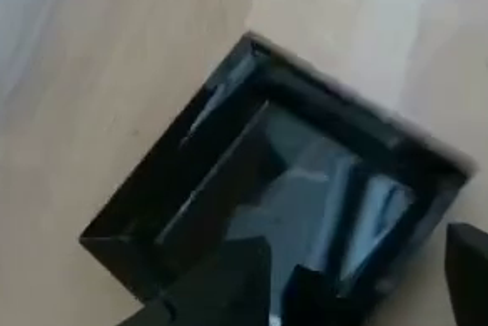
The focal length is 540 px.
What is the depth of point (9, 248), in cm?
14.4
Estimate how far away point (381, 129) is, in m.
0.118
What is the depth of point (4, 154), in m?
0.156
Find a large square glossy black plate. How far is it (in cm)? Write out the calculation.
Position in the image: (224, 169)
Edge pixels: (167, 131), (377, 302)
Span in the image = √((377 − 167)² + (302 − 131)²) = 271 px
Physical span ≈ 6.1 cm
Distance from the camera = focal length × physical span ÷ span in the image = 540 × 6.1 ÷ 271 = 12.2 cm
